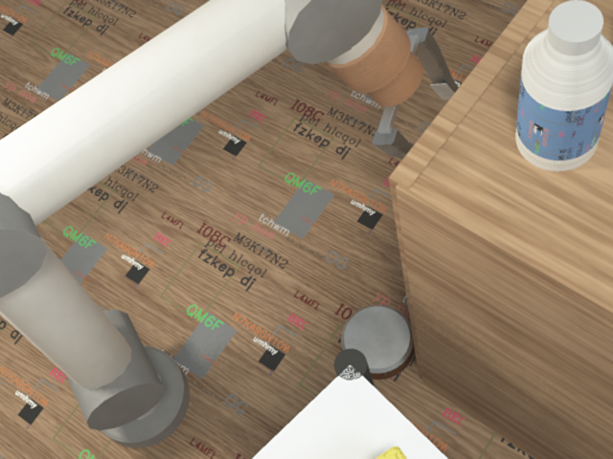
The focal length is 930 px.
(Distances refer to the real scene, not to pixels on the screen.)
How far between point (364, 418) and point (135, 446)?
1.960 feet

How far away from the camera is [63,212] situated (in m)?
1.277

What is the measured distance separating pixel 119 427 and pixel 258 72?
53.9 cm

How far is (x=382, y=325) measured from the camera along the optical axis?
110.0 centimetres

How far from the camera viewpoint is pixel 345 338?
110.0 cm

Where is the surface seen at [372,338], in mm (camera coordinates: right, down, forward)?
(77, 127, 1095)

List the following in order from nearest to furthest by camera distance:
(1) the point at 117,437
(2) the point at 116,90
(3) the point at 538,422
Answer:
(2) the point at 116,90 → (3) the point at 538,422 → (1) the point at 117,437

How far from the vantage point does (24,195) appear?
0.690m

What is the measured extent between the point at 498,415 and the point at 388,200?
33.4 cm

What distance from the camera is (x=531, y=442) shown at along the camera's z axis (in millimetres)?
994

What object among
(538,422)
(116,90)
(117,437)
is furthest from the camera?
(117,437)

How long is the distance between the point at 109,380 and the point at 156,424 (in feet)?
0.470

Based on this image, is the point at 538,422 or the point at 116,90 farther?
the point at 538,422

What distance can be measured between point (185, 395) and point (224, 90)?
1.555 feet

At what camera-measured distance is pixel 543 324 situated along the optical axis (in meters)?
0.693

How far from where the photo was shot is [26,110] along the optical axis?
1.364 meters

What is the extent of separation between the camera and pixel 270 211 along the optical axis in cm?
122.8

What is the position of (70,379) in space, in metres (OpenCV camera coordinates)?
(-0.257, 0.163, 1.005)

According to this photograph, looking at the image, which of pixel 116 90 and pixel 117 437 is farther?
pixel 117 437

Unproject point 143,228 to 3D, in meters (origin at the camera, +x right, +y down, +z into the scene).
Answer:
(-0.220, -0.002, 1.247)

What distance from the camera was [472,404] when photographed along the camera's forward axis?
102.3 centimetres

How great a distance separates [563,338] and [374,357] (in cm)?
41.5
